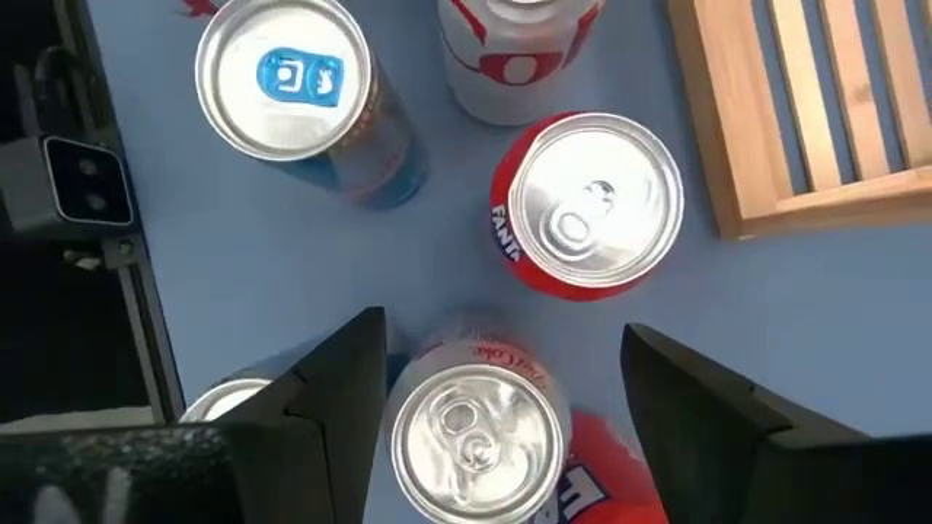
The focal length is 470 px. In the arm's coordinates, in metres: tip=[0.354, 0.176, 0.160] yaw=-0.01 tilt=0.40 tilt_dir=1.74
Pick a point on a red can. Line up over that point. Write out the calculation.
Red can: at (591, 211)
Where the gripper would land: (513, 305)
Gap right in the picture: about 0.023 m
Gap up in the picture: about 0.036 m
Picture right, in the arm's axes = (cos(yaw), sin(yaw)) = (cos(-0.01), sin(-0.01)) = (1.000, -0.010)
Picture up, in the arm's axes = (-sin(yaw), cos(yaw)) = (0.010, 1.000)
Move = gap right * picture right + gap up * picture up = 0.023 * (1.000, -0.010) + 0.036 * (0.010, 1.000) = (0.023, 0.036) m
Goal = tip + move = (0.354, 0.176) + (0.023, 0.036) = (0.377, 0.212) m
Distance to move = sqrt(0.023^2 + 0.036^2) = 0.043 m
Already lined up (within 0.02 m)? 0.043 >= 0.02, so no
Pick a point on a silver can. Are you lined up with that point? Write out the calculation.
Silver can: at (474, 435)
Where the gripper would land: (513, 305)
Gap right in the picture: about -0.014 m
Gap up in the picture: about -0.034 m
Picture right, in the arm's axes = (cos(yaw), sin(yaw)) = (cos(-0.01), sin(-0.01)) = (1.000, -0.010)
Picture up, in the arm's axes = (-sin(yaw), cos(yaw)) = (0.010, 1.000)
Move = gap right * picture right + gap up * picture up = -0.014 * (1.000, -0.010) + (-0.034) * (0.010, 1.000) = (-0.014, -0.034) m
Goal = tip + move = (0.354, 0.176) + (-0.014, -0.034) = (0.340, 0.142) m
Distance to move = sqrt((-0.014)^2 + (-0.034)^2) = 0.037 m
Lined up (within 0.02 m)? 0.037 >= 0.02, so no
